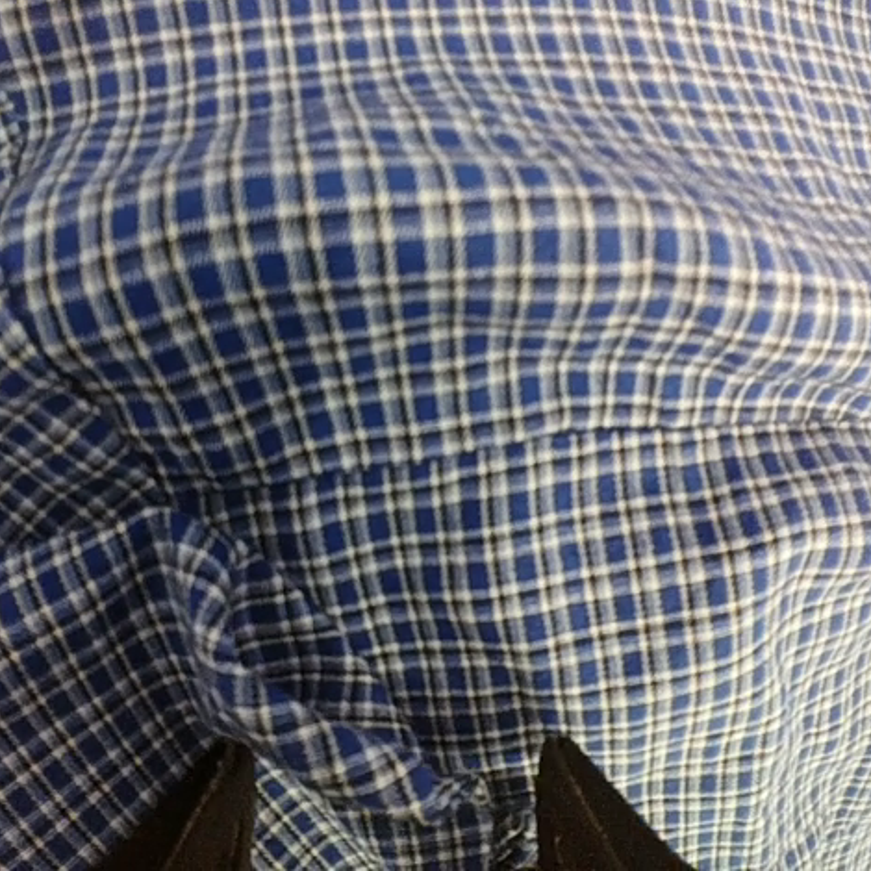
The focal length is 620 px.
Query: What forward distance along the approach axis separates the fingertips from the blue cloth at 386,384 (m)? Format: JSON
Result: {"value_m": 0.016}
